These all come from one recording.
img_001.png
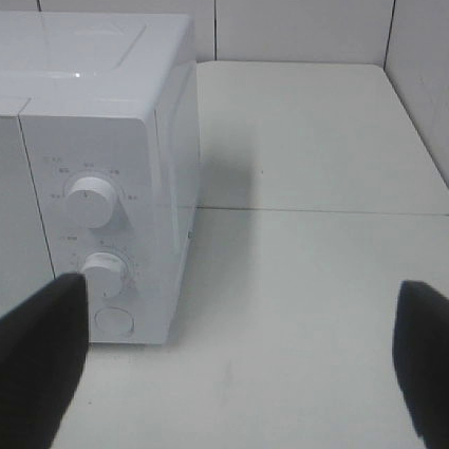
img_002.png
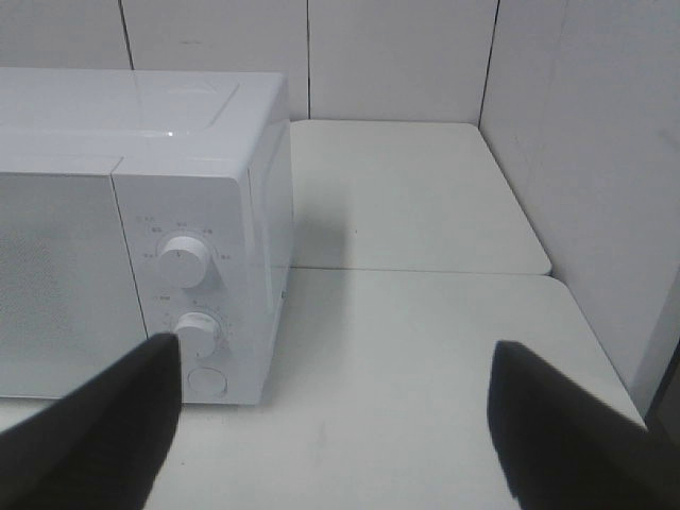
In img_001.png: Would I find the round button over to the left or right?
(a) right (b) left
b
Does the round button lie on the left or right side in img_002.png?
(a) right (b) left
b
